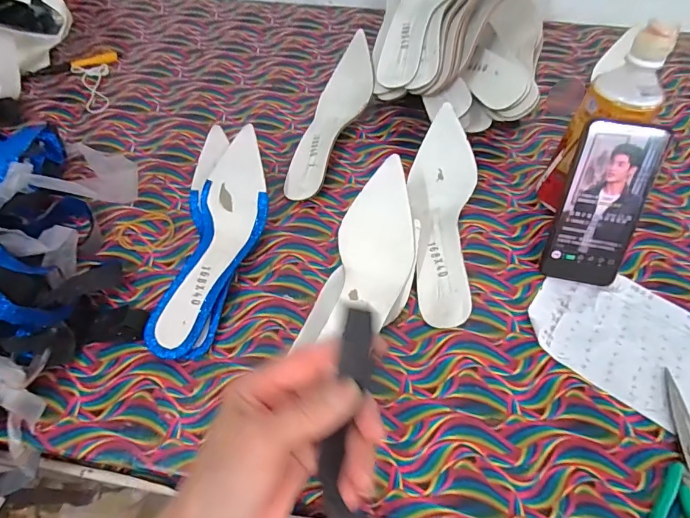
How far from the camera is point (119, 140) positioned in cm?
59.2

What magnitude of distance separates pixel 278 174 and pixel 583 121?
13.80 inches

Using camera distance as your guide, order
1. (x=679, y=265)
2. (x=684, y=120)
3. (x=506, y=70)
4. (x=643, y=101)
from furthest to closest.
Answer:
(x=684, y=120) > (x=506, y=70) > (x=679, y=265) > (x=643, y=101)

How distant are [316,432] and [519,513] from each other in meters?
0.225

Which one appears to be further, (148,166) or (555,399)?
(148,166)

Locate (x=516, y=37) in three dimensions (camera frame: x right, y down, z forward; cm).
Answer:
(24.4, -31.5, 60.4)

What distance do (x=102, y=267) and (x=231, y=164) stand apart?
17.6cm

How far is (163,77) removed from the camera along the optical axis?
0.666 metres

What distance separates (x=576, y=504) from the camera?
352 millimetres

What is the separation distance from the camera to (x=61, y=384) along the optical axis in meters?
0.407

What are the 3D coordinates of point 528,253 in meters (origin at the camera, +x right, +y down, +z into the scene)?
(0.209, -0.007, 0.482)

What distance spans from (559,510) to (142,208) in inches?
21.05

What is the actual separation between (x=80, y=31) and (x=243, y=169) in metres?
0.518

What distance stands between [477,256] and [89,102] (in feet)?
1.970

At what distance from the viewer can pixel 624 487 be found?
0.359m

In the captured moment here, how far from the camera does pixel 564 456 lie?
0.372 meters

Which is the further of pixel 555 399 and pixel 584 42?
pixel 584 42

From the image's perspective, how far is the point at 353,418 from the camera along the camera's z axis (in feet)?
0.801

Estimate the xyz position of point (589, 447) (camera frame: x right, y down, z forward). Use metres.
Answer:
(0.218, 0.167, 0.377)

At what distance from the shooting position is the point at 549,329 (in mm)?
431

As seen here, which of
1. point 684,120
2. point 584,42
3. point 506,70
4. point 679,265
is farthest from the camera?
point 584,42

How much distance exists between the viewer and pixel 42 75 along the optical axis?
0.679 m
